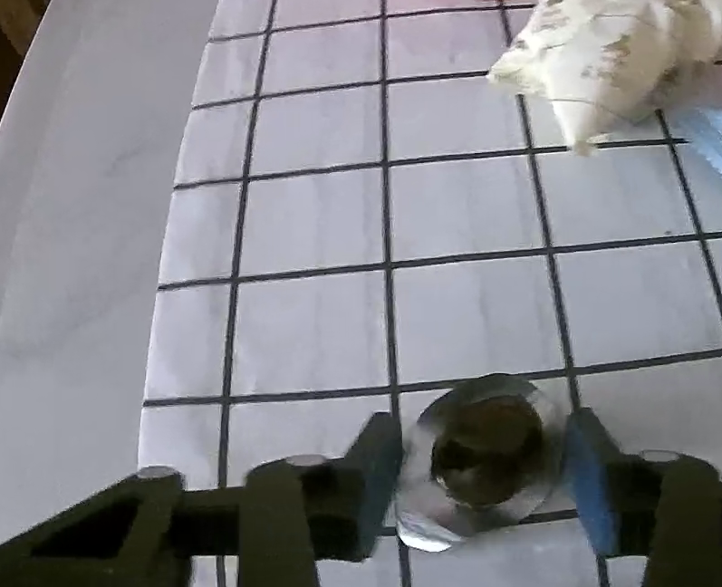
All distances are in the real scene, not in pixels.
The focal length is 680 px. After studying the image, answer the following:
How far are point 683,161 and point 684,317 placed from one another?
0.191ft

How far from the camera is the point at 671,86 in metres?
0.195

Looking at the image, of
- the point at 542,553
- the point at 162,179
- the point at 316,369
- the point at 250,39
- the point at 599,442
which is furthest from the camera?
the point at 250,39

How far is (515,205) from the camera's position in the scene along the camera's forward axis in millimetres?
204

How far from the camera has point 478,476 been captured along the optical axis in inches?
5.56

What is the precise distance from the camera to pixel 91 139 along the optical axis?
0.835ft

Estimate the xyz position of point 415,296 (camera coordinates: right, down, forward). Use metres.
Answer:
(0.016, 0.001, 0.195)

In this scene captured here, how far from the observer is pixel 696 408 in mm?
163

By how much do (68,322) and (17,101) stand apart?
133mm

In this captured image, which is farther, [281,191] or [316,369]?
[281,191]

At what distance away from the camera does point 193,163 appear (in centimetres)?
23.5

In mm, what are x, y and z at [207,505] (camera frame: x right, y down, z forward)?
(-23, 30, 93)

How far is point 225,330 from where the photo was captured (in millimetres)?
200

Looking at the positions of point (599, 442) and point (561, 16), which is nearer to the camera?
point (599, 442)

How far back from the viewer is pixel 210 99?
0.821 ft

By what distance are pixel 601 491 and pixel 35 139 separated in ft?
0.857

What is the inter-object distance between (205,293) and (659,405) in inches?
5.39

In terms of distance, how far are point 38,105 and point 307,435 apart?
0.202m

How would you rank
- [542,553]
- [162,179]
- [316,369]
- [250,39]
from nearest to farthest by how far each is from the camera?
[542,553] → [316,369] → [162,179] → [250,39]

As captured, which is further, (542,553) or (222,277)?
(222,277)

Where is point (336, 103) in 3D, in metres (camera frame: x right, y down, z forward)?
(-0.010, -0.068, 0.238)

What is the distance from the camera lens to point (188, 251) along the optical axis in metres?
0.217

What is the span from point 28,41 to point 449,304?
0.636 m
